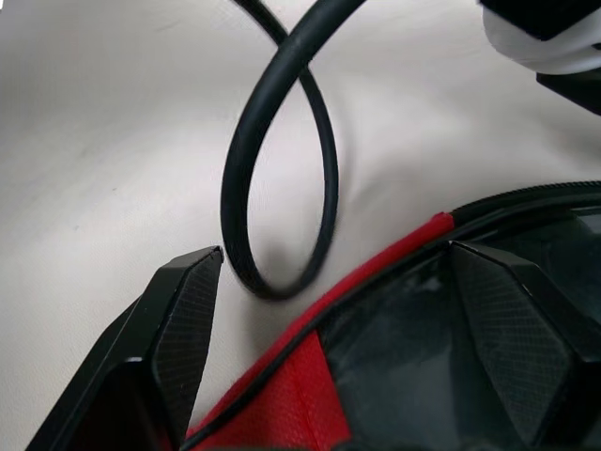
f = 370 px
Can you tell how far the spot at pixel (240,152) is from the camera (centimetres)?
7.1cm

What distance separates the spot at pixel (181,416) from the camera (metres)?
0.068m

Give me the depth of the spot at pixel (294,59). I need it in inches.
2.6in

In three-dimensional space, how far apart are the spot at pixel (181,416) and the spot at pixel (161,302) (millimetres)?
22mm

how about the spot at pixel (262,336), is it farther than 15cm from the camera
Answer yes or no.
no

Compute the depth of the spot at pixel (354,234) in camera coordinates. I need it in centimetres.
12.1cm

